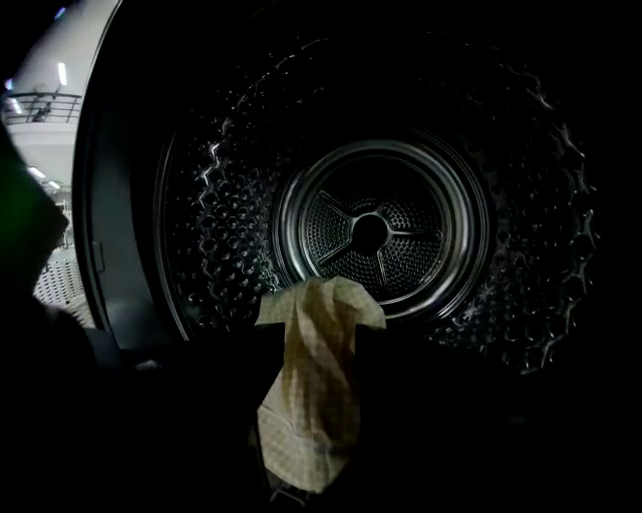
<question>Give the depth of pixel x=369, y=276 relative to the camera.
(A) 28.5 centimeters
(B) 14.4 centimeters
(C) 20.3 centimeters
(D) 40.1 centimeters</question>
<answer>D</answer>
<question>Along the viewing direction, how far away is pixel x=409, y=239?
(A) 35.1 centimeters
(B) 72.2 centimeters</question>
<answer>A</answer>
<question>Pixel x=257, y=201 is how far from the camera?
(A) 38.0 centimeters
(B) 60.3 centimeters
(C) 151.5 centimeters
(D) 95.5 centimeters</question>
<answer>A</answer>
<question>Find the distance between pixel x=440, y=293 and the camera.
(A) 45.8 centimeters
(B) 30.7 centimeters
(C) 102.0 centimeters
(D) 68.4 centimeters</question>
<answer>B</answer>
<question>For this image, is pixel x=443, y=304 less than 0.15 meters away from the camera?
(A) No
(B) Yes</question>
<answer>A</answer>
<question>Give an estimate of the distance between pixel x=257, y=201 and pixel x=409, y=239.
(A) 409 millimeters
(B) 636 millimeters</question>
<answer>A</answer>
